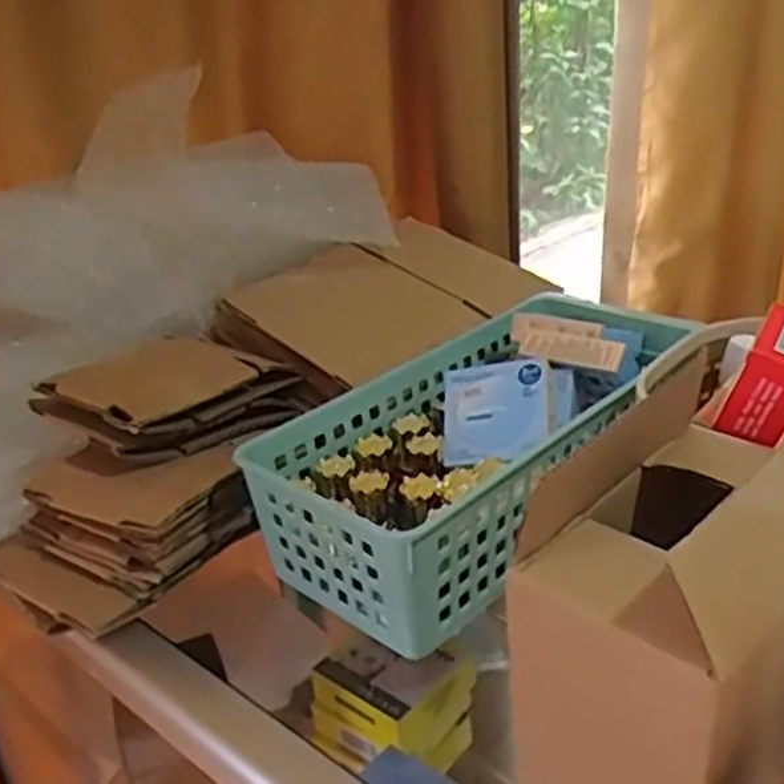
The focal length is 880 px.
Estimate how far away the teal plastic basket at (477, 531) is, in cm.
55.2
